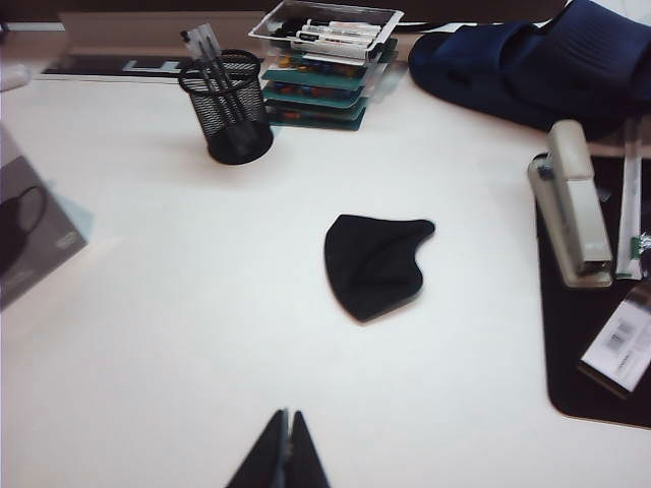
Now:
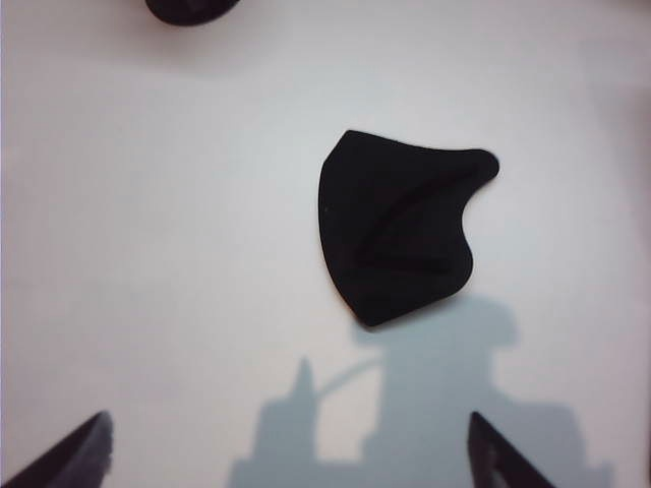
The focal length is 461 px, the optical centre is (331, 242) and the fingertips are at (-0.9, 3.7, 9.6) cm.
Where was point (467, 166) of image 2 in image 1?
[414, 228]
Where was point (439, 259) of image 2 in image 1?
[401, 277]
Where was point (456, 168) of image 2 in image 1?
[408, 230]
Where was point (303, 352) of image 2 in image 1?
[321, 335]
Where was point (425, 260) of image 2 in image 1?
[393, 278]
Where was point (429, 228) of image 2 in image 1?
[394, 261]
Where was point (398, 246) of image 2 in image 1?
[376, 272]
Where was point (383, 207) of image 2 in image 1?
[365, 252]
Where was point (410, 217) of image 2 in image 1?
[382, 256]
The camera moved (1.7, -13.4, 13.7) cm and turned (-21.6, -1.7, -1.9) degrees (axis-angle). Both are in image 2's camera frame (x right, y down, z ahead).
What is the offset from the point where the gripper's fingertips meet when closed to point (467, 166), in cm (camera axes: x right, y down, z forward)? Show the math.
Match in image 1: (414, 228)
Lens distortion: small
Without the rotation = (414, 228) rotated by (21.6, 1.7, 1.9) degrees = (440, 46)
Parallax in y = 46 − 166 = -120 px
Pixels from centre = 46 − 242 = -196 px
Depth = (focal length × move down − pixels from centre × move ahead) ÷ parallax = (461 × (-13.4) − (-196) × 13.7) ÷ (-120) = (-6177.4 − (-2685.2)) ÷ (-120) = -3492.2 ÷ (-120) = 29.1 cm
Right of the camera = (x − centre x) × depth ÷ focal length = (467 − 331) × 29.1 ÷ 461 = 8.6 cm
Down from the camera = (y − centre y) × depth ÷ focal length = (166 − 242) × 29.1 ÷ 461 = -4.8 cm
From the fingertips = (right, down, depth) − fingertips = (8.6, -4.8, 29.1) − (-0.9, 3.7, 9.6) = (9.5, -8.5, 19.5) cm
Would closing now pinch that exact spot? no
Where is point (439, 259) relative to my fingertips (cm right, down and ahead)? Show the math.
Match in image 1: (401, 277)
Lens distortion: small
Without the rotation = (401, 277) rotated by (21.6, 1.7, 1.9) degrees = (420, 101)
Parallax in y = 101 − 259 = -158 px
Pixels from centre = 101 − 242 = -141 px
Depth = (focal length × move down − pixels from centre × move ahead) ÷ parallax = (461 × (-13.4) − (-141) × 13.7) ÷ (-158) = (-6177.4 − (-1931.7)) ÷ (-158) = -4245.7 ÷ (-158) = 26.9 cm
Right of the camera = (x − centre x) × depth ÷ focal length = (439 − 331) × 26.9 ÷ 461 = 6.3 cm
Down from the camera = (y − centre y) × depth ÷ focal length = (259 − 242) × 26.9 ÷ 461 = 1.0 cm
From the fingertips = (right, down, depth) − fingertips = (6.3, 1.0, 26.9) − (-0.9, 3.7, 9.6) = (7.2, -2.7, 17.3) cm
Would closing now pinch that exact spot? no
